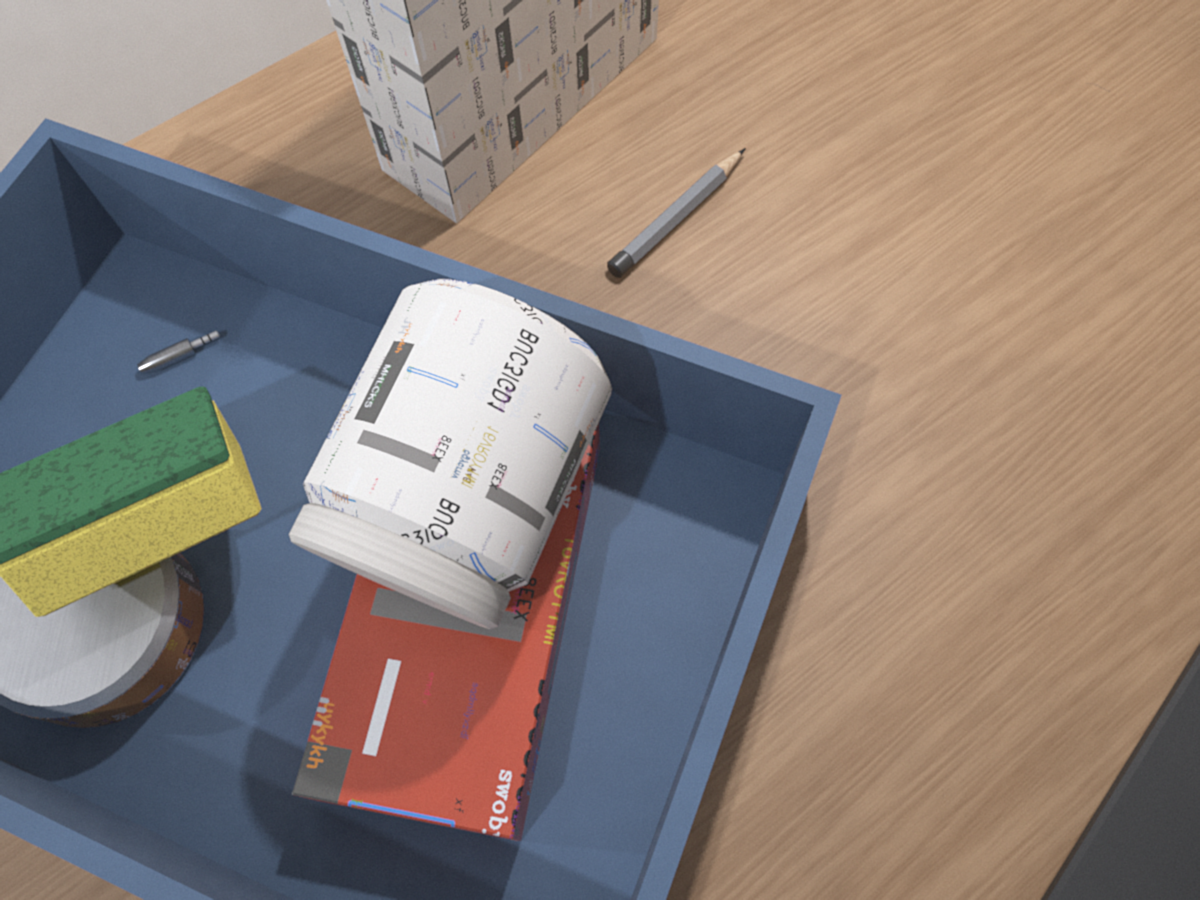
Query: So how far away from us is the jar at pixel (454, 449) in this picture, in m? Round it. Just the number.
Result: 0.31
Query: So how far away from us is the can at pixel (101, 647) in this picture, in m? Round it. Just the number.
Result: 0.38
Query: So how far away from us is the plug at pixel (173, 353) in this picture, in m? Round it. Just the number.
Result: 0.46
